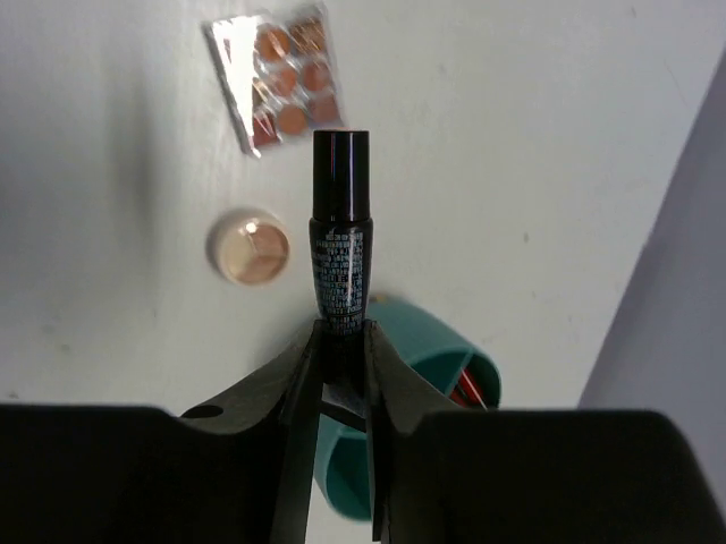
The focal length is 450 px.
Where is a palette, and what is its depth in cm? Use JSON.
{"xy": [276, 62], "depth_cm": 25.0}
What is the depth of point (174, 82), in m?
0.23
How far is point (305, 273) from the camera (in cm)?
31.9
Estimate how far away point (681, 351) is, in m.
0.54
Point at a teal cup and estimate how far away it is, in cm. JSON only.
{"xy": [424, 342], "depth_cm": 28.2}
